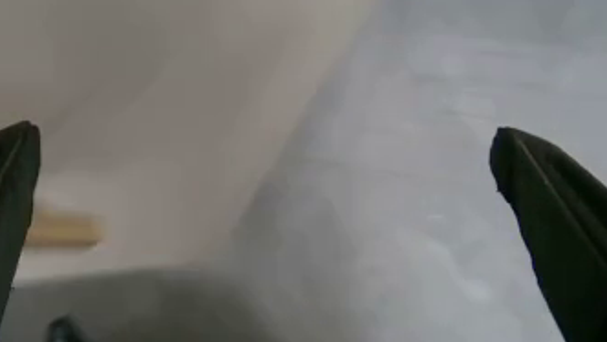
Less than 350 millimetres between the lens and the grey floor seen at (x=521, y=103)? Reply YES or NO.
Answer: NO
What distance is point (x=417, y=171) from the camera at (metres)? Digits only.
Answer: 0.760
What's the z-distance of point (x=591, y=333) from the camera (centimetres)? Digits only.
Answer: 9.8
